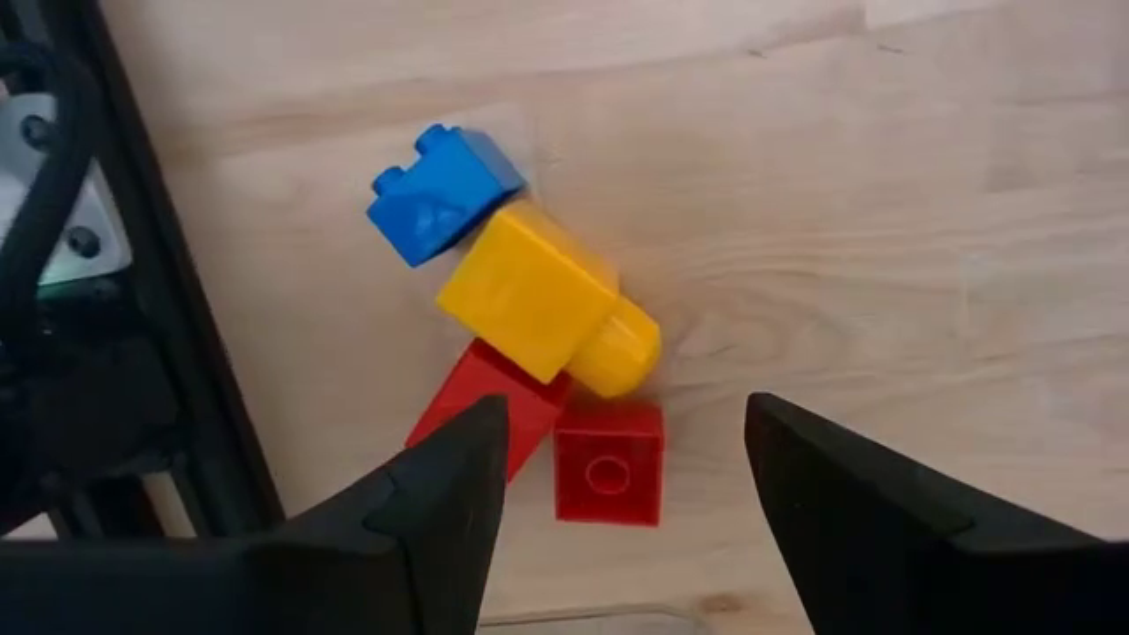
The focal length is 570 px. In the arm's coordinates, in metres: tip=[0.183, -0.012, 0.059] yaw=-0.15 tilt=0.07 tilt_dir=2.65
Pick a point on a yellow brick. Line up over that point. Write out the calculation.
Yellow brick: pixel (538, 295)
Going straight down, the gripper lands at: (620, 340)
Offset right in the picture ≈ -0.021 m
Offset up in the picture ≈ 0.013 m
Picture right, in the arm's axes = (cos(yaw), sin(yaw)) = (cos(-0.15), sin(-0.15)) = (0.989, -0.149)
Picture up, in the arm's axes = (-sin(yaw), cos(yaw)) = (0.149, 0.989)
Move = offset right × picture right + offset up × picture up = -0.021 × (0.989, -0.149) + 0.013 × (0.149, 0.989) = (-0.019, 0.016) m
Target = tip + move = (0.183, -0.012) + (-0.019, 0.016) = (0.164, 0.004) m
Length of the move = √((-0.019)² + 0.016²) = 0.025 m
Lined up already (within 0.02 m)? 0.025 ≥ 0.02, so no
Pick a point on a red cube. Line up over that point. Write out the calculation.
Red cube: pixel (609, 463)
Going straight down, the gripper lands at: (620, 340)
Offset right in the picture ≈ -0.002 m
Offset up in the picture ≈ -0.042 m
Picture right, in the arm's axes = (cos(yaw), sin(yaw)) = (cos(-0.15), sin(-0.15)) = (0.989, -0.149)
Picture up, in the arm's axes = (-sin(yaw), cos(yaw)) = (0.149, 0.989)
Move = offset right × picture right + offset up × picture up = -0.002 × (0.989, -0.149) + (-0.042) × (0.149, 0.989) = (-0.008, -0.041) m
Target = tip + move = (0.183, -0.012) + (-0.008, -0.041) = (0.175, -0.053) m
Length of the move = √((-0.008)² + (-0.041)²) = 0.042 m
Lined up already (within 0.02 m)? 0.042 ≥ 0.02, so no
